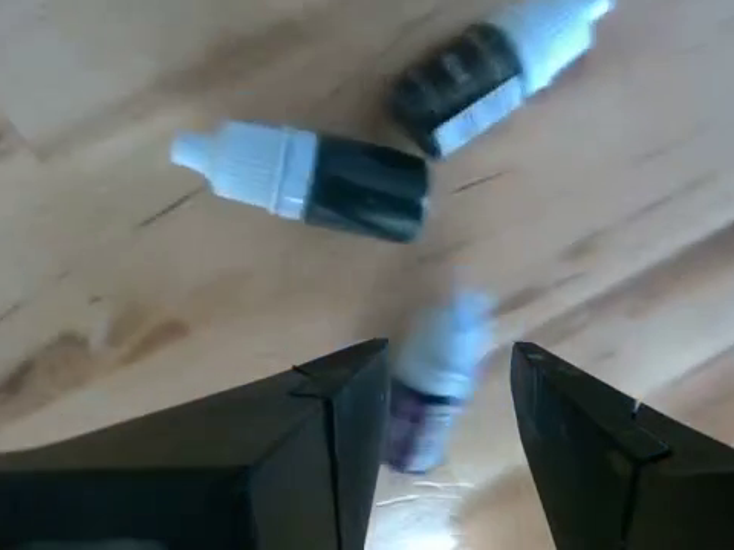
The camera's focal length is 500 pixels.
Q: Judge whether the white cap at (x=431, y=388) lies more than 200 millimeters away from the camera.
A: No
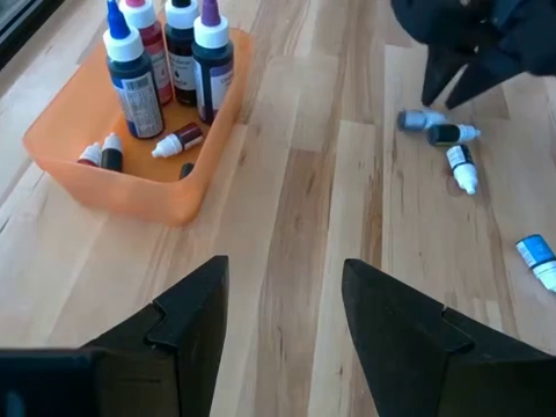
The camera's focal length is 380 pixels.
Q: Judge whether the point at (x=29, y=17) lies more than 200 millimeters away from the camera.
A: Yes
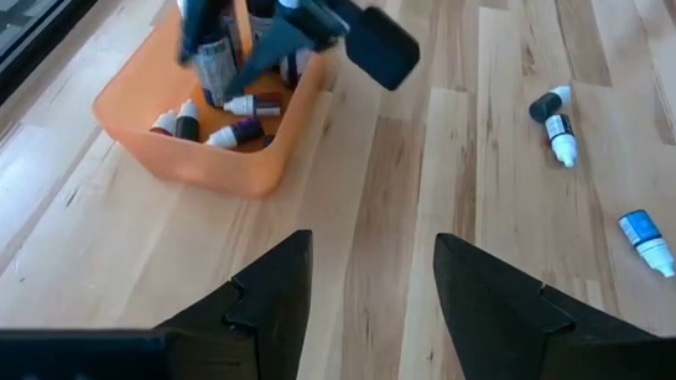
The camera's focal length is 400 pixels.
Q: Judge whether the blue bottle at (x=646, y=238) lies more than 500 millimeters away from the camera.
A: No
